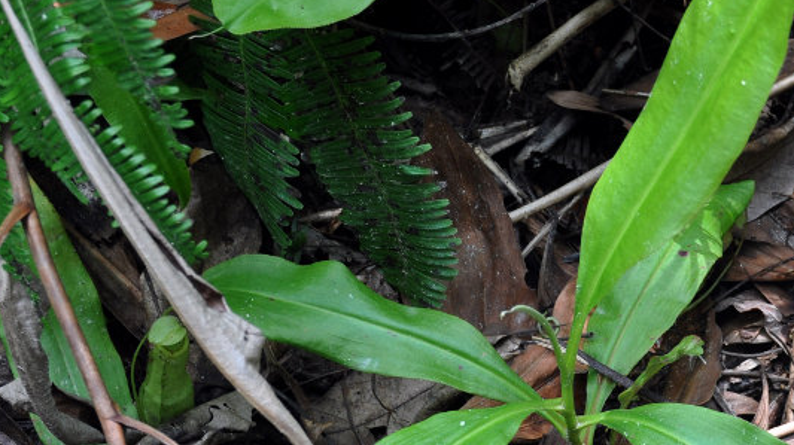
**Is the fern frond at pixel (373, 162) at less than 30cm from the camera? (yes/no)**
No

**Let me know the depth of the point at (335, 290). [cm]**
Depth: 58.3cm.

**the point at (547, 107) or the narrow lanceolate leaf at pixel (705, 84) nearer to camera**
Looks like the narrow lanceolate leaf at pixel (705, 84).

